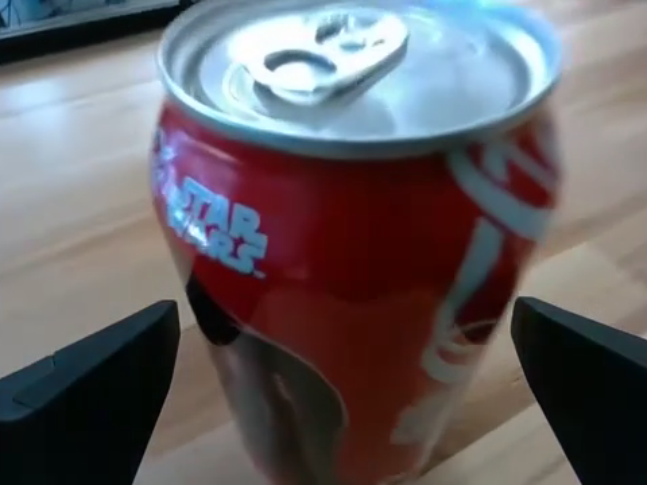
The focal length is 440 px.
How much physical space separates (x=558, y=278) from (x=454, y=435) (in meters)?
0.089

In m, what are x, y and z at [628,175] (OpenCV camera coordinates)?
(0.165, -0.036, 0.241)

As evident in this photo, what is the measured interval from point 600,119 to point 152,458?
12.16 inches

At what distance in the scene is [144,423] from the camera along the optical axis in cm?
8.7

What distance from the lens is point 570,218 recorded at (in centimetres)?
21.7

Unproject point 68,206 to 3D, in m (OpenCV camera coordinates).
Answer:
(-0.135, -0.019, 0.223)

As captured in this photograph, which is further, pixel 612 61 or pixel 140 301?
pixel 612 61

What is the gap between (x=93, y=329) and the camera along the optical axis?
171mm

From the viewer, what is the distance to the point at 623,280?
0.190m

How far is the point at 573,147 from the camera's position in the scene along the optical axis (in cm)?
26.0

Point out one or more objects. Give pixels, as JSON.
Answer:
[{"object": "can", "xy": [359, 243]}]

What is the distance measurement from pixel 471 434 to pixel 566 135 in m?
0.204

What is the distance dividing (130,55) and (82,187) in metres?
0.177

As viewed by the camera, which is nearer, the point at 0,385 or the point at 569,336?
the point at 0,385

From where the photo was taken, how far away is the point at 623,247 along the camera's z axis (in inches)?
8.01

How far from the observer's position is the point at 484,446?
0.463 ft

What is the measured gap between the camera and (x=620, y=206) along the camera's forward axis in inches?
8.78
